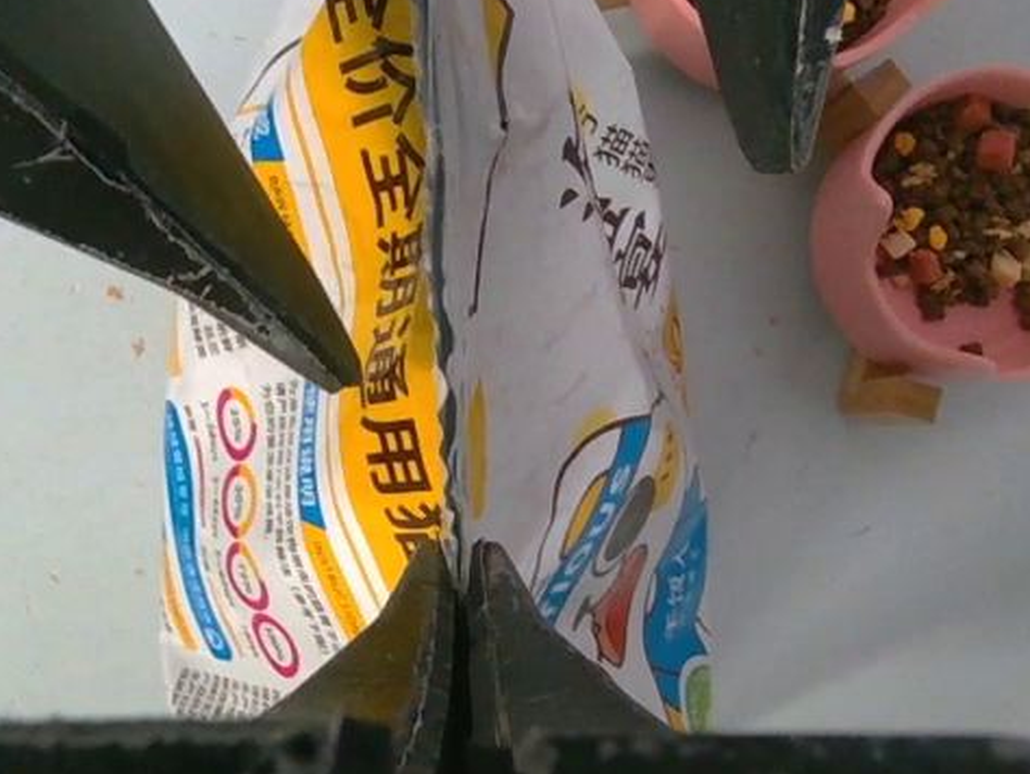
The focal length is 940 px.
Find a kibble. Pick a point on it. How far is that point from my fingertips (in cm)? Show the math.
Where the fingertips would meet: at (465, 563), depth ≈ 14.9 cm
Kibble: at (970, 157), depth ≈ 39.1 cm
Ahead = object depth - fingertip depth = 39.1 - 14.9 = 24.2 cm
Right of the fingertips ≈ 21.2 cm
Down from the fingertips ≈ -14.3 cm
Distance = √(ahead² + right² + down²) = √(24.2² + 21.2² + (-14.3)²) = 35.2 cm
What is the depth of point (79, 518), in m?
0.383
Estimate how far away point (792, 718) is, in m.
0.425
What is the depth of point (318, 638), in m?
0.216
